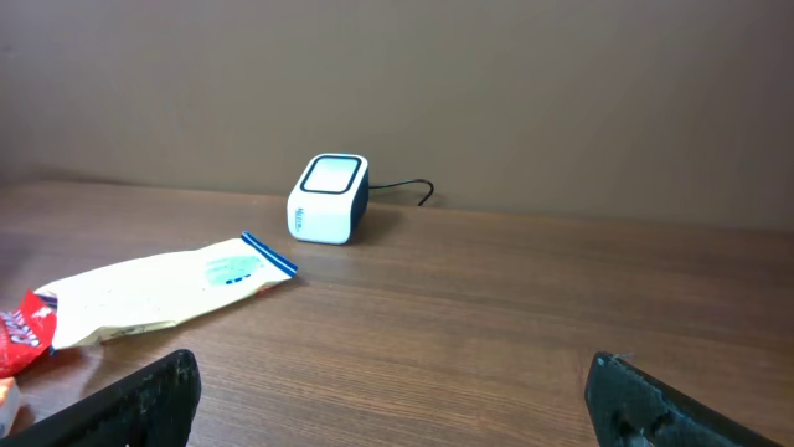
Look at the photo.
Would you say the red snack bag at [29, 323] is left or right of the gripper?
left

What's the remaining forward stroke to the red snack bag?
around 217 mm

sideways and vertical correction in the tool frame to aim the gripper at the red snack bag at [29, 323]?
left by 332 mm, down by 163 mm

